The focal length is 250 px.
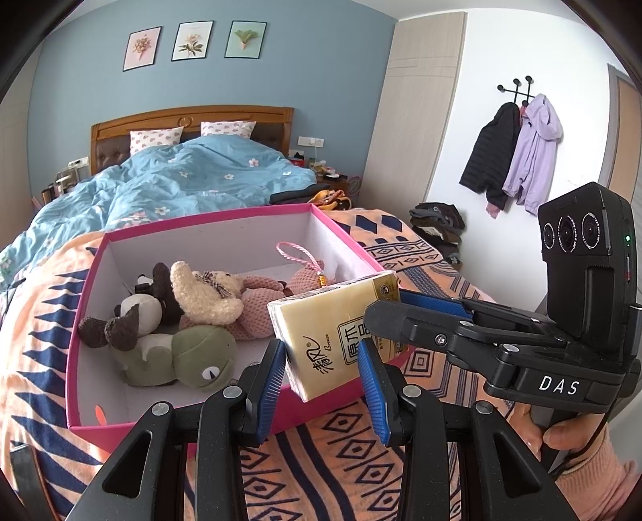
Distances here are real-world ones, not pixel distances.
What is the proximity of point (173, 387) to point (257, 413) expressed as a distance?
7.60 inches

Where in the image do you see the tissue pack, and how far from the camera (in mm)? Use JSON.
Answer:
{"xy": [335, 336], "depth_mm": 123}

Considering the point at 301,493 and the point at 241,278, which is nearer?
the point at 301,493

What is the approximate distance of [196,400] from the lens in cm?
19.8

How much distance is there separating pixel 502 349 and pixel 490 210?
158.0cm

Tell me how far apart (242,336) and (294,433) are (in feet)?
0.381

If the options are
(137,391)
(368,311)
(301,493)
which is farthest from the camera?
(137,391)

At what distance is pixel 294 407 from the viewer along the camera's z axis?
6.42 inches

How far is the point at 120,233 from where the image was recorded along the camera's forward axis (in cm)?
22.0

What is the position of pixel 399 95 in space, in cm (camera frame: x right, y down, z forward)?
(67.2, -165.2, 163.8)

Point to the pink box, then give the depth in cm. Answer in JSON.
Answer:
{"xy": [169, 237], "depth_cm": 26.0}

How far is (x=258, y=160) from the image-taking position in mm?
1441

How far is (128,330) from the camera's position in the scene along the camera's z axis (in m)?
0.141

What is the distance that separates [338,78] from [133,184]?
186.8 cm

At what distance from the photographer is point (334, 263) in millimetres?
321

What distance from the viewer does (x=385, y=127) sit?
6.245ft

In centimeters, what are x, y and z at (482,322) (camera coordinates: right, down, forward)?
(10.7, 2.6, 14.0)

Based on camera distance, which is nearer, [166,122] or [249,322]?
[249,322]

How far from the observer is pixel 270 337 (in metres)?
0.273
